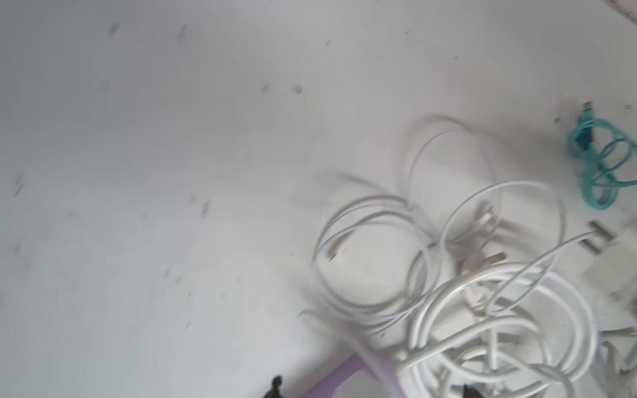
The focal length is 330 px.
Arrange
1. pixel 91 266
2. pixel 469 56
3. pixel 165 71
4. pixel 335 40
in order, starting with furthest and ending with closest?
pixel 469 56
pixel 335 40
pixel 165 71
pixel 91 266

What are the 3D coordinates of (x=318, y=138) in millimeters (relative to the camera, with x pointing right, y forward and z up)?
(2, 267, 45)

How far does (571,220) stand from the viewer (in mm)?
316

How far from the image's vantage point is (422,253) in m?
0.271

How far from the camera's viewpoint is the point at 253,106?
26.0cm

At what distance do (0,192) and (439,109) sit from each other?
0.312 metres

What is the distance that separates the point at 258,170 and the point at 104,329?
0.432 ft

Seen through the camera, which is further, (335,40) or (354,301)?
(335,40)

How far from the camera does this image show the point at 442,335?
0.872 ft

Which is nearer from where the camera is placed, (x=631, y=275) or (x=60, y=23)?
(x=631, y=275)

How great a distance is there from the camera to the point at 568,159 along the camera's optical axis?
1.068 ft

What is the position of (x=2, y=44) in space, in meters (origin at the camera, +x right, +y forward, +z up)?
(-0.184, 0.234, 0.085)

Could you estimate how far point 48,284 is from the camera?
21.8 cm

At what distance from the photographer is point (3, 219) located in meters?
0.219

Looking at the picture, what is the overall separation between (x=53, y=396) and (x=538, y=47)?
0.491m

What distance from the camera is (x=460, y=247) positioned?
281 mm

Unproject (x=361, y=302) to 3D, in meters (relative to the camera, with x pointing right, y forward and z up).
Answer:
(0.036, 0.255, -0.077)

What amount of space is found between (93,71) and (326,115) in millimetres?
154

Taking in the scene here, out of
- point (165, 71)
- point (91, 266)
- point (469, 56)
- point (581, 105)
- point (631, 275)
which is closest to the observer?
point (631, 275)

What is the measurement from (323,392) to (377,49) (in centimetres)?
26.1

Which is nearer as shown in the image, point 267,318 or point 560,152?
point 267,318

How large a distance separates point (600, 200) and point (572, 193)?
0.044 metres

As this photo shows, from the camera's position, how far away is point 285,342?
23.9 centimetres
